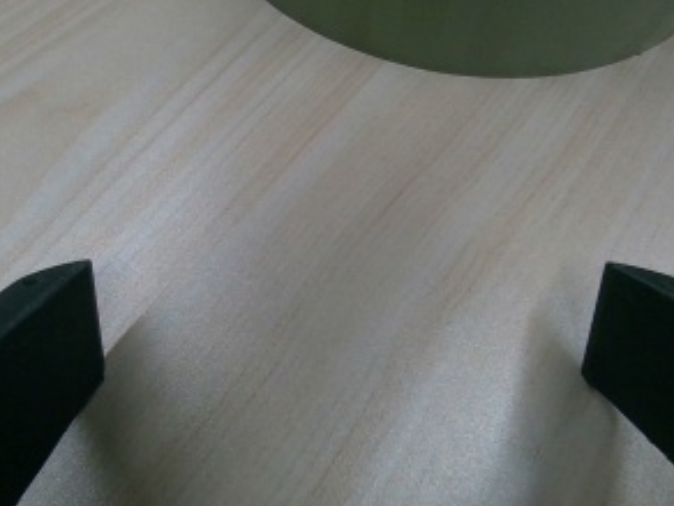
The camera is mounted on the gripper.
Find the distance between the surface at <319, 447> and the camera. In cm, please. 9
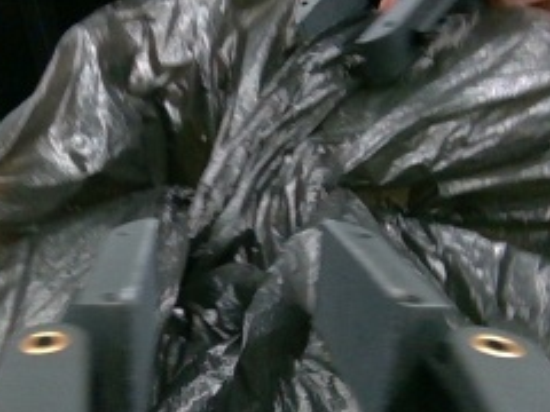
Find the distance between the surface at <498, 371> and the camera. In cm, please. 7
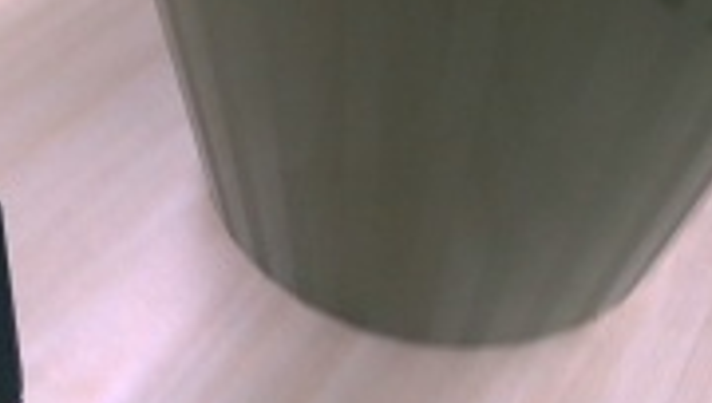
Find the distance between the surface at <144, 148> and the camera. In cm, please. 29
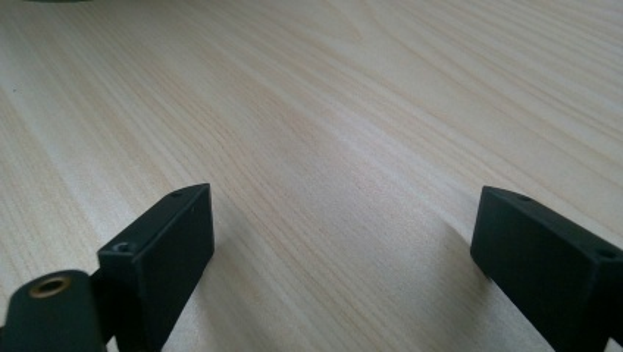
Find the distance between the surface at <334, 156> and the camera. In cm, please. 12
